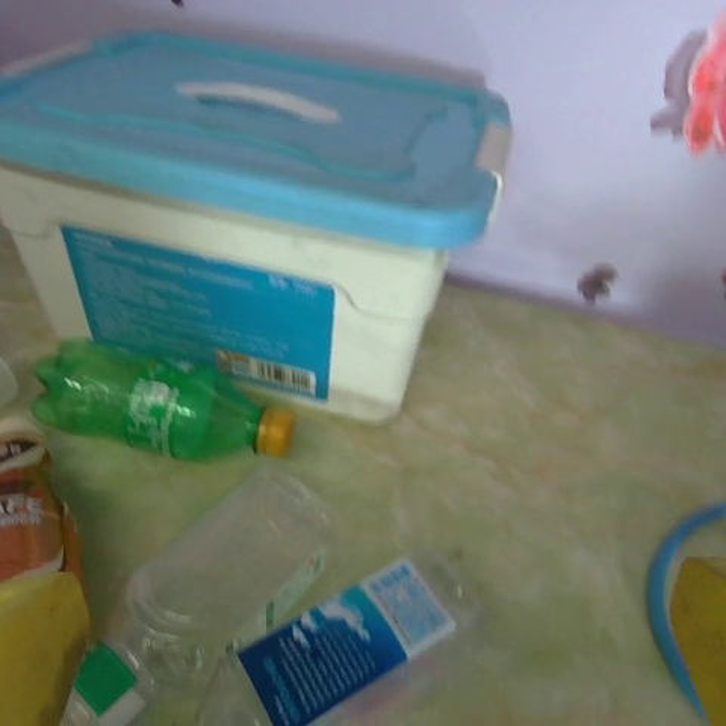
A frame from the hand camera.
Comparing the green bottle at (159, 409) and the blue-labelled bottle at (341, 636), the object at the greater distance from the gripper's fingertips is the green bottle.
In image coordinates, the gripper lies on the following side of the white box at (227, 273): right.
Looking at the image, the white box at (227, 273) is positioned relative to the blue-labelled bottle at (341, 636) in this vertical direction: up.
